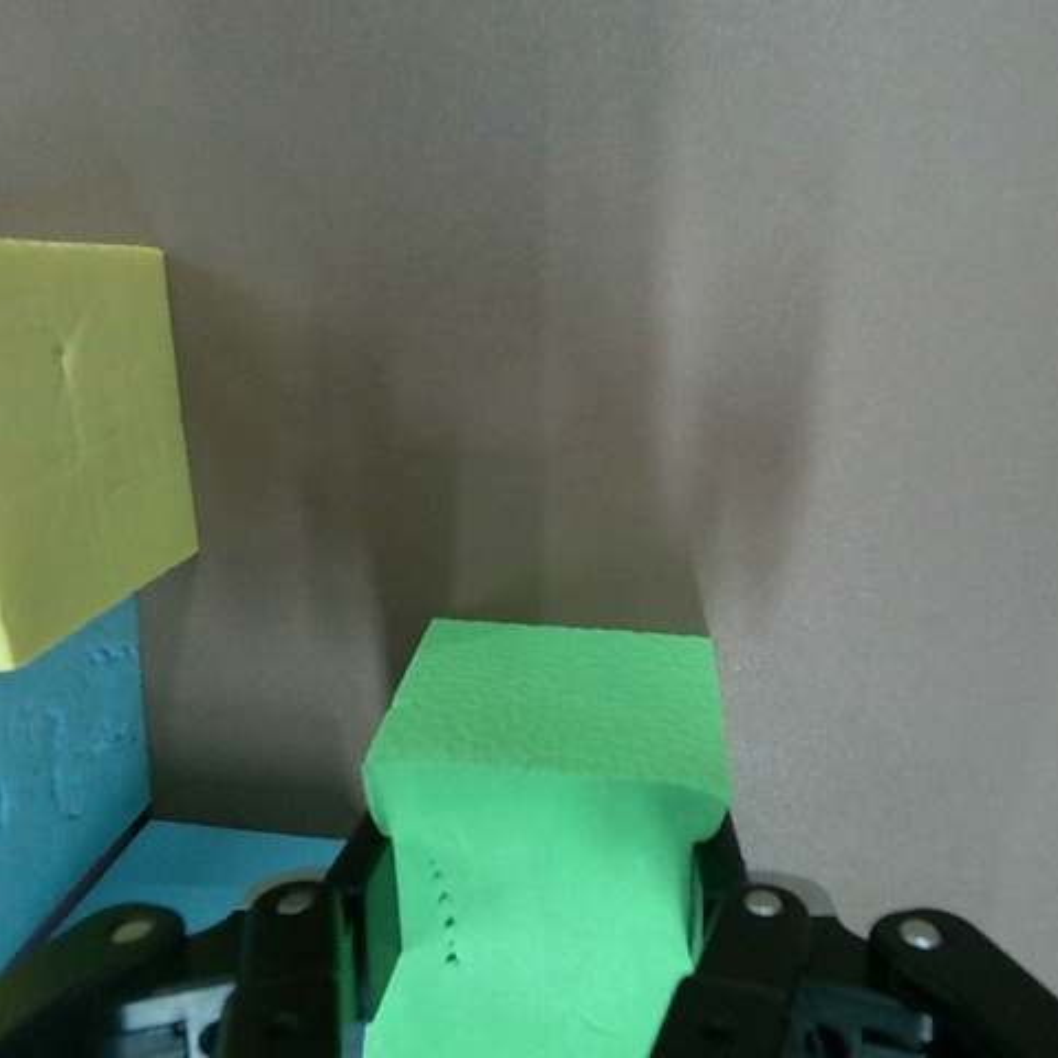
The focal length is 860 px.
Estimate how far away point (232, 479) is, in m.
0.177
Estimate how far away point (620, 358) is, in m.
0.167
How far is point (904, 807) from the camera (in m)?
0.195
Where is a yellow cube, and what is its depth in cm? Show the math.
Location: (40, 486)
Endpoints: (44, 243), (44, 649)
Apparent size = 649 - 243 = 406 px
Actual size: about 6.3 cm
Depth = focal length * actual size / apparent size = 860 * 6.3 / 406 = 13.3 cm
